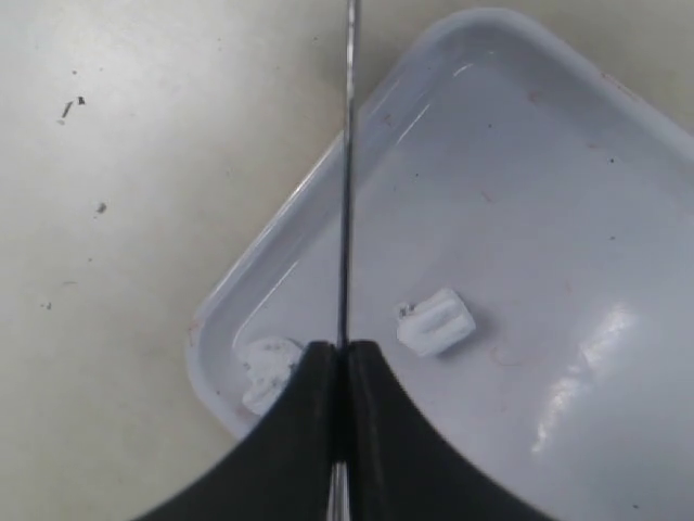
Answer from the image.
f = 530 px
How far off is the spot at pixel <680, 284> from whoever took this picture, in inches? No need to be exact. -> Roughly 7 in from the viewpoint.
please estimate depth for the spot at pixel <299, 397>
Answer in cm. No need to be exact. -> Around 9 cm.
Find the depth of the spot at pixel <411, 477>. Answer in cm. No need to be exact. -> Estimated at 7 cm.
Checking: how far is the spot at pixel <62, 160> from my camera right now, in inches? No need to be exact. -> Roughly 10 in.
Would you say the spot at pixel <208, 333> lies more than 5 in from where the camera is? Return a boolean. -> true
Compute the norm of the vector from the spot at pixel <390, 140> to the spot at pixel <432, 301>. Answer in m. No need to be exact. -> Estimated: 0.07 m.
